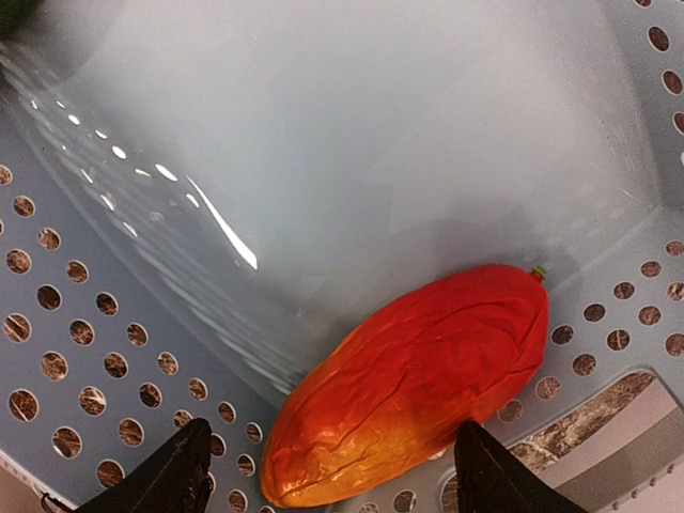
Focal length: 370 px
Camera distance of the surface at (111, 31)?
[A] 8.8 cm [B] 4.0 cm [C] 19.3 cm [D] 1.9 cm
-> A
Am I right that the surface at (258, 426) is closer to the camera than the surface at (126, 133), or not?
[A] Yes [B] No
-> B
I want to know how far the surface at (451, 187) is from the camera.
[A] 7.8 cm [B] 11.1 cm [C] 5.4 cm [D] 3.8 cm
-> B
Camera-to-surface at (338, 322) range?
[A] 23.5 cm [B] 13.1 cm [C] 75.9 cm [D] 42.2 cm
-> B
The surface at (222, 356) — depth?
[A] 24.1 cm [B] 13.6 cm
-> B
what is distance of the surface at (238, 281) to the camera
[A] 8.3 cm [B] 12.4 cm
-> B
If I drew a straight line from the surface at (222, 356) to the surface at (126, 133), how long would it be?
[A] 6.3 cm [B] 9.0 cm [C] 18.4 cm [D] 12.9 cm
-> B
